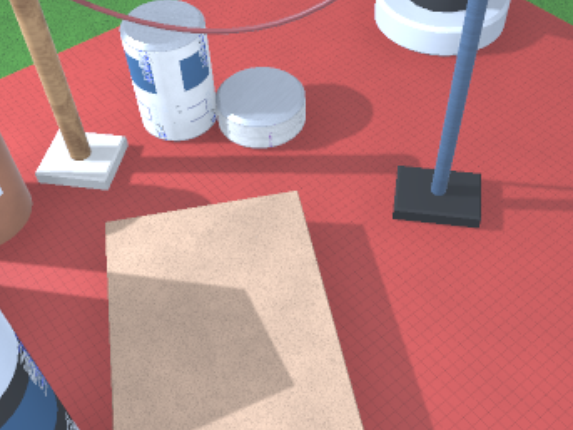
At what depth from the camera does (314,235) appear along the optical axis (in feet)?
1.91

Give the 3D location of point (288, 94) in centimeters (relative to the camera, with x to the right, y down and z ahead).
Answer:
(0.1, -11.2, 64.7)

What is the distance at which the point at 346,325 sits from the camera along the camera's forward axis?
1.718 ft

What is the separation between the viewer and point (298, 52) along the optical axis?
0.74 m

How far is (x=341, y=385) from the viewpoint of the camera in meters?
0.45

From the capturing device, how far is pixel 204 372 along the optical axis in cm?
45.7

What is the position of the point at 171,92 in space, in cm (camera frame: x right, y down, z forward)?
(-10.2, -10.8, 61.2)

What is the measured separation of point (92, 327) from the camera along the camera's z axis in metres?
0.53

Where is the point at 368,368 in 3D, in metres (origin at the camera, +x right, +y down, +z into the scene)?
(0.060, 0.113, 0.499)

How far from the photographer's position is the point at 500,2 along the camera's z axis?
733 millimetres

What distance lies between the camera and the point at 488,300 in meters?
0.53

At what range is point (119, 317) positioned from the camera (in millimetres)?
488
